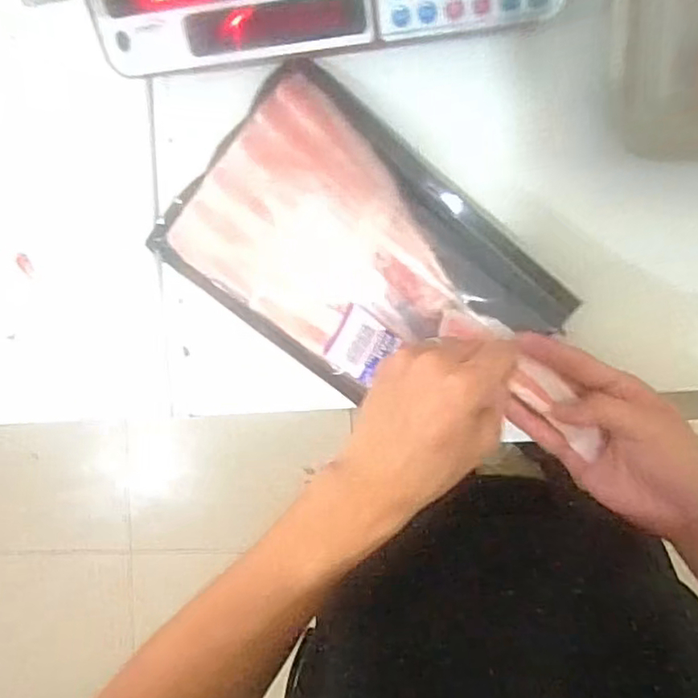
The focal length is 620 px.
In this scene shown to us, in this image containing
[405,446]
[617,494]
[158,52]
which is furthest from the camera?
[158,52]

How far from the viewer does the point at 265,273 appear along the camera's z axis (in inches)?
19.09

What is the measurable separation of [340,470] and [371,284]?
0.504ft

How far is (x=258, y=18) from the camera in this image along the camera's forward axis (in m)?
0.460

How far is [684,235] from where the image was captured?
1.530 feet

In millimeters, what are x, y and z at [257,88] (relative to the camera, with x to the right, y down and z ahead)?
(-74, -210, 499)

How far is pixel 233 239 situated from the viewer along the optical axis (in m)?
0.485

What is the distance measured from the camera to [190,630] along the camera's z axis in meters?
0.357

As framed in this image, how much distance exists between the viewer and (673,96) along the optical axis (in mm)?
455

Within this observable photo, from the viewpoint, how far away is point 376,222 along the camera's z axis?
1.537 feet

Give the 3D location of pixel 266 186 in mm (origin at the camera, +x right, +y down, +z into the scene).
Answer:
(-63, -125, 476)

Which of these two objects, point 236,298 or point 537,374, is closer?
point 537,374

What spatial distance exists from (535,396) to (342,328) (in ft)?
0.483

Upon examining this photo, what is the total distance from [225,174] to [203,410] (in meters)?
0.194

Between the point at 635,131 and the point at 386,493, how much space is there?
334 millimetres

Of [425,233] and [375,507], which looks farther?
[425,233]

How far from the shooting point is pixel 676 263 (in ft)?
1.573

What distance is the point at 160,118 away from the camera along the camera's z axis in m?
0.515

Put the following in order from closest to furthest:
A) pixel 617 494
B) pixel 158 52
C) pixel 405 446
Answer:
pixel 405 446, pixel 617 494, pixel 158 52

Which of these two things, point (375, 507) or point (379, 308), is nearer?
point (375, 507)

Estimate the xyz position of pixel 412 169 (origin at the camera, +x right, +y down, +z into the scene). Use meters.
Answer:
(0.047, -0.135, 0.464)

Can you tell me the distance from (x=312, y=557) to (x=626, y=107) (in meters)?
0.396

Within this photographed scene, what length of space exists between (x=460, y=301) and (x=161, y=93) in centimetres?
30.1
